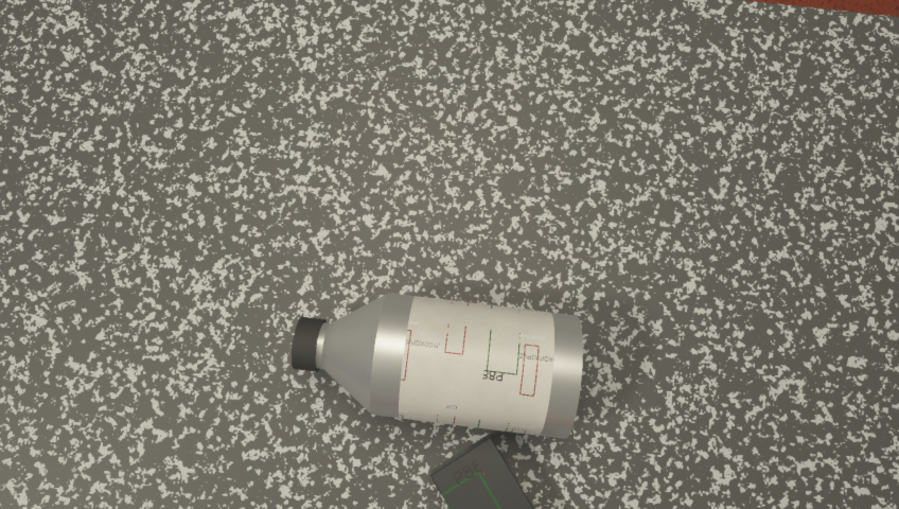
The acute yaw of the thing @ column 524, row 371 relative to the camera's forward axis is 84 degrees.
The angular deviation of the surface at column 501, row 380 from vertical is 78 degrees.
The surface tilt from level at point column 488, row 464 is 0 degrees.
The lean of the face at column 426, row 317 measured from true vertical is 53 degrees.
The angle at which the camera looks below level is 79 degrees.
